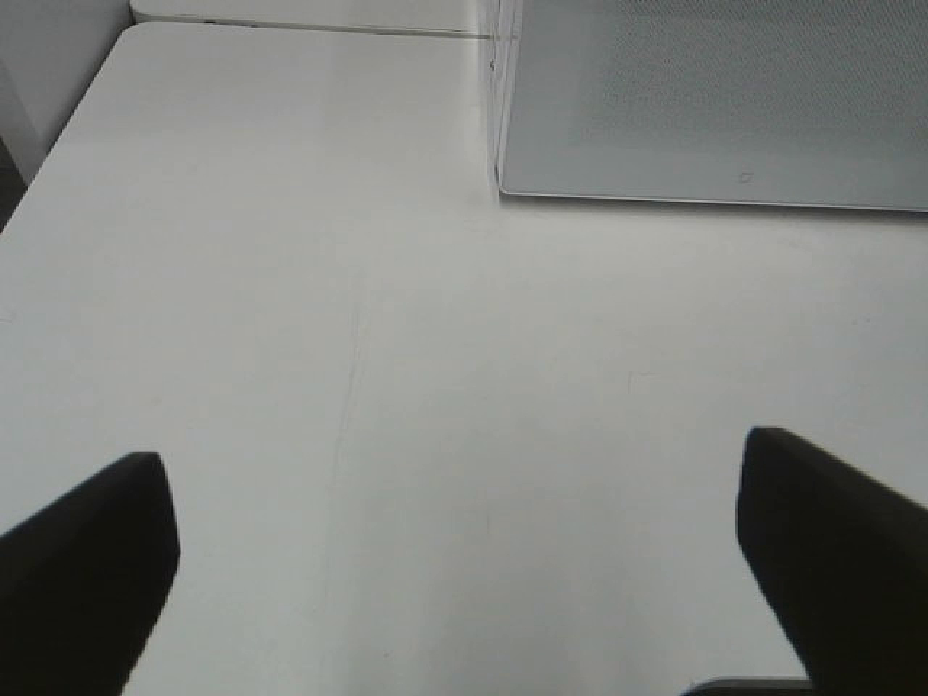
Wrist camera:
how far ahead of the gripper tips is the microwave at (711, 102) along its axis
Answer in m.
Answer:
0.394
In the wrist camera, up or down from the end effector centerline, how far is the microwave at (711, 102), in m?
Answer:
0.036 up
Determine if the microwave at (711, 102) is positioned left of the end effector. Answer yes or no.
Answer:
no
